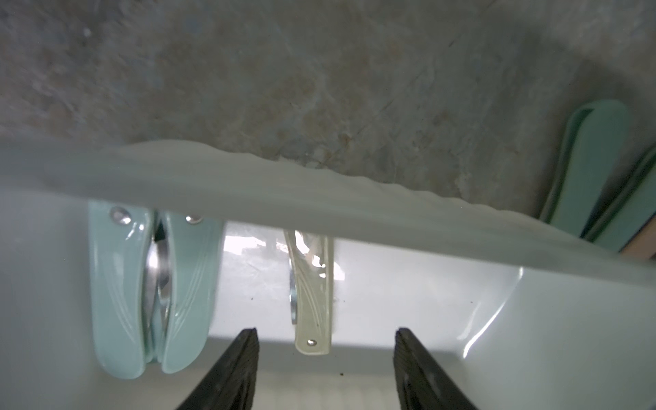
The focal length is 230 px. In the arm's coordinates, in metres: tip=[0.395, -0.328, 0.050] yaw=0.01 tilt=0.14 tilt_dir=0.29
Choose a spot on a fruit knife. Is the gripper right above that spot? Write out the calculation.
Fruit knife: pixel (314, 295)
Where the gripper would land: (315, 281)
Offset right in the image ≈ 0.000 m
Offset up in the image ≈ -0.009 m
Image right, in the arm's axes = (cos(yaw), sin(yaw)) = (cos(0.01), sin(0.01)) = (1.000, 0.010)
Image up, in the arm's axes = (-sin(yaw), cos(yaw)) = (-0.010, 1.000)
Move = offset right * image right + offset up * image up = 0.000 * (1.000, 0.010) + (-0.009) * (-0.010, 1.000) = (0.000, -0.009) m
Goal = tip + move = (0.395, -0.328) + (0.000, -0.009) = (0.395, -0.337) m
Distance to move = sqrt(0.000^2 + (-0.009)^2) = 0.009 m
Lined up (within 0.02 m)? 0.009 < 0.02, so yes
